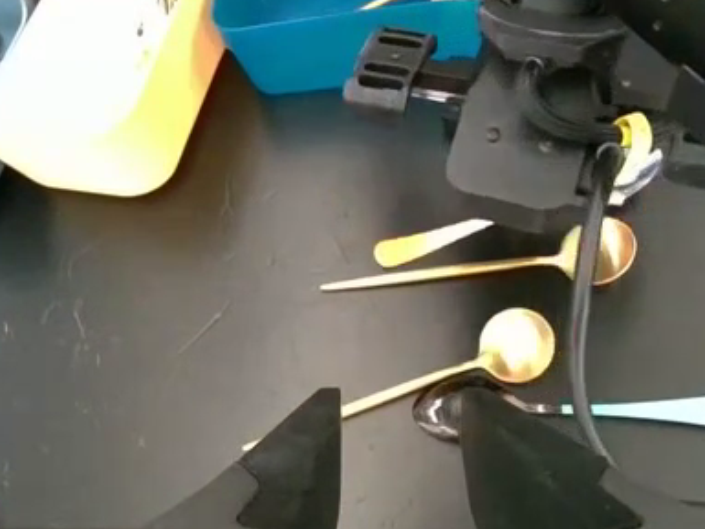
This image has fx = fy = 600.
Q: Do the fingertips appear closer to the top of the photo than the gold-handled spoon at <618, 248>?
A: no
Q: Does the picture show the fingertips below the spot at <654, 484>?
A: no
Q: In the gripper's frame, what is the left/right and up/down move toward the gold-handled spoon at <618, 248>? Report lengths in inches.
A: right: 5.3 inches / down: 0.9 inches
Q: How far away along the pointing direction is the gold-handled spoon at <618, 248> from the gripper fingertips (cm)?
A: 21.2 centimeters
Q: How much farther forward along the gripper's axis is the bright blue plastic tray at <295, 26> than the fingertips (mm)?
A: 298 millimeters
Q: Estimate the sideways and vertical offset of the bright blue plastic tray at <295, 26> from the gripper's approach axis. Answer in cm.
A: left: 4.1 centimeters / up: 9.4 centimeters
